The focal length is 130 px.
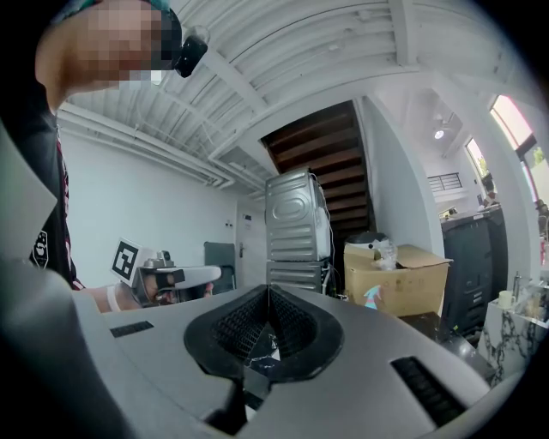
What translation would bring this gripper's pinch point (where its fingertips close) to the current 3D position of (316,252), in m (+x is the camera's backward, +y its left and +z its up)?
(-0.848, -0.326, -0.209)

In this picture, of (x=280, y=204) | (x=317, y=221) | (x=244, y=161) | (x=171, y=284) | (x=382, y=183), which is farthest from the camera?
(x=244, y=161)

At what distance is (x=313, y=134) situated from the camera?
1482 millimetres

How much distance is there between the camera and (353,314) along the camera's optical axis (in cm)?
5.7

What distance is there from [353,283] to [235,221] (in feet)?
8.019

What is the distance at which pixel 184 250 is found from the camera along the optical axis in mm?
1705

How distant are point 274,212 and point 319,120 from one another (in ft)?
4.244

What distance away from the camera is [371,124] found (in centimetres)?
109.0

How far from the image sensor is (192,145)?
5.440 feet

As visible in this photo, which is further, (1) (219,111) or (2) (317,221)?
(1) (219,111)

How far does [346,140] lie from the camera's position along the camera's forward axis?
4.531 feet

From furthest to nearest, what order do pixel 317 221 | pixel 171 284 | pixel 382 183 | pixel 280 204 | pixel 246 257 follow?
pixel 246 257 → pixel 382 183 → pixel 280 204 → pixel 317 221 → pixel 171 284

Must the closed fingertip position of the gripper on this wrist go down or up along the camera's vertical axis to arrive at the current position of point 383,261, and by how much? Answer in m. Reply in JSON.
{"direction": "down", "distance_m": 0.190}

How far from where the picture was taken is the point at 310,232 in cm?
100.6

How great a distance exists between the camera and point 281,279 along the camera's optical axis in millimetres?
1049

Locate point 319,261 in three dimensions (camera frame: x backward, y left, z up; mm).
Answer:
(-945, -346, -330)

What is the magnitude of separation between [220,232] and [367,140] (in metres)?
2.826

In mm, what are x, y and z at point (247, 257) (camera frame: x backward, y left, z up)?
(-2740, 599, -859)

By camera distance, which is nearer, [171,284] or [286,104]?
[171,284]

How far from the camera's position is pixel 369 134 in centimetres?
126.5

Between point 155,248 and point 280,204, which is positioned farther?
point 155,248

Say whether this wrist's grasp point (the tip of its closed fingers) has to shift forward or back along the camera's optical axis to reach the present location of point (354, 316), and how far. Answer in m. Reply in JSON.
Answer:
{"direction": "back", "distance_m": 0.052}

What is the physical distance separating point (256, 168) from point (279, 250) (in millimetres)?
1772

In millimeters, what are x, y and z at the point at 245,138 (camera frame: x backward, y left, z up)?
(-1483, 372, 1029)

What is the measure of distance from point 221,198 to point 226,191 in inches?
7.96

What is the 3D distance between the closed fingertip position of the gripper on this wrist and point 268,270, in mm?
1111

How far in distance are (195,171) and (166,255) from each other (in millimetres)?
2329
